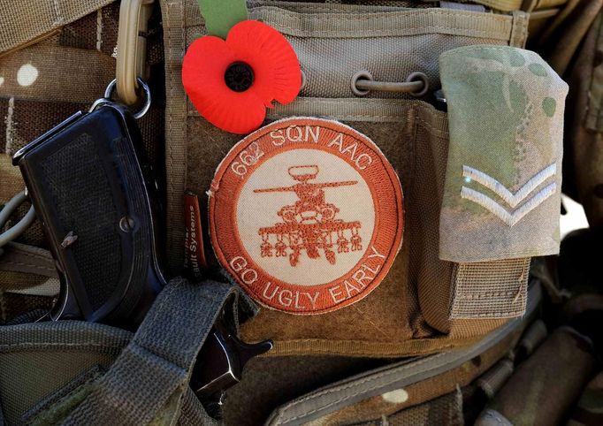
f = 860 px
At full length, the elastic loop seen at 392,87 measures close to 3.8 cm.
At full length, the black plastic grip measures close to 10.1 cm.
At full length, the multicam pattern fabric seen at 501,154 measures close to 9.7 cm.
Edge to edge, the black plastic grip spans 5.4 cm.
